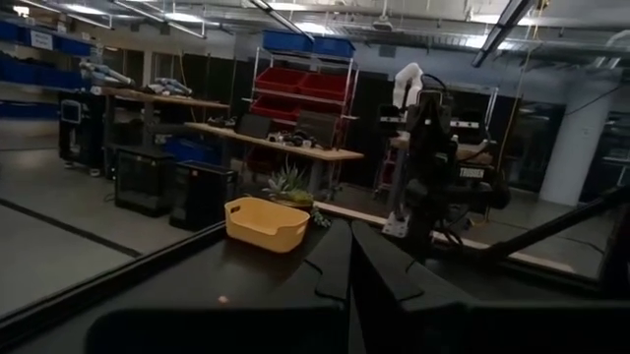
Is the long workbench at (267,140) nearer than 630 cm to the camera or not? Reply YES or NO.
YES
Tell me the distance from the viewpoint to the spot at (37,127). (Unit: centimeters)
About 363.7 cm from the camera.
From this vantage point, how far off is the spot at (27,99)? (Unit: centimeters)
Around 331.4 cm.
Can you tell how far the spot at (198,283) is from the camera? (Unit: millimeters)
The depth is 448 mm.
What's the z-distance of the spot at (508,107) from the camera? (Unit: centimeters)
It's roughly 394.5 cm from the lens.
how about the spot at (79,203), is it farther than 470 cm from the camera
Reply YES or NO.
NO
